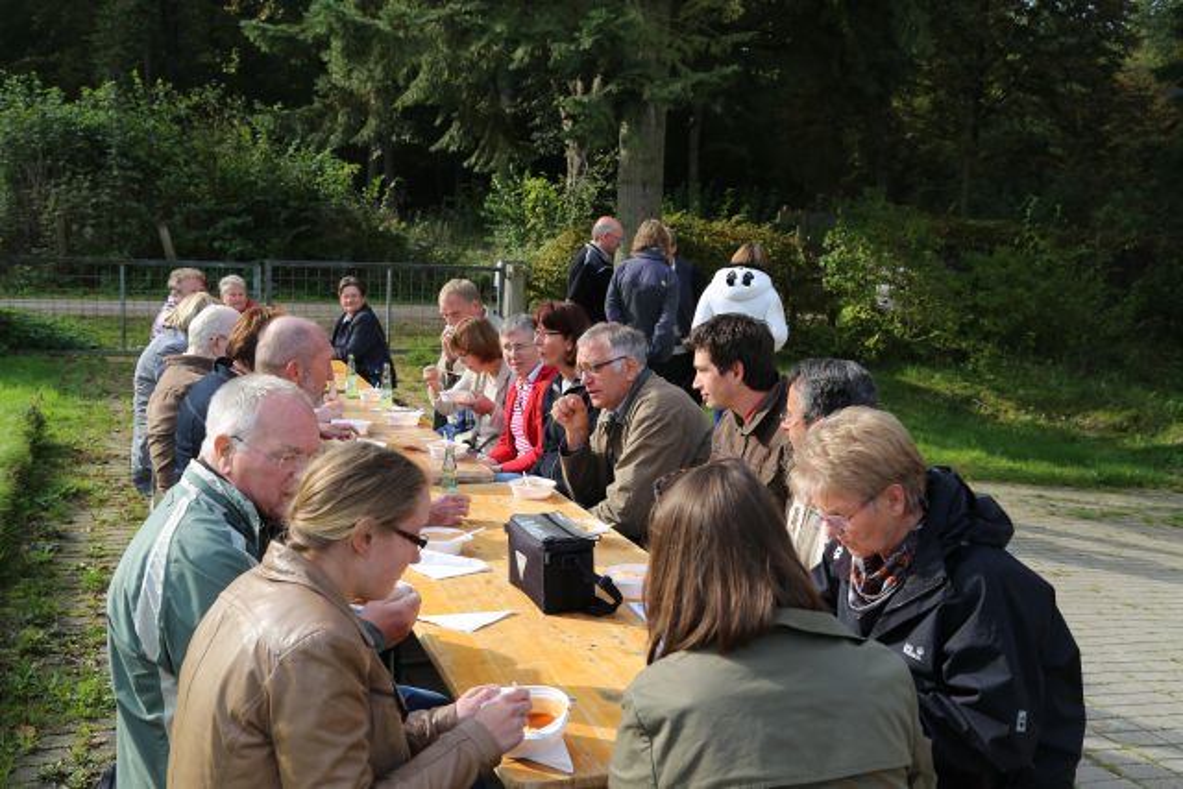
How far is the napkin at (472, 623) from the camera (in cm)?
345.7
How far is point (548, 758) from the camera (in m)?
2.600
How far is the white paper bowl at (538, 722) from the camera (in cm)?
268.6
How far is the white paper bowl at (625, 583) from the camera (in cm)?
384.4
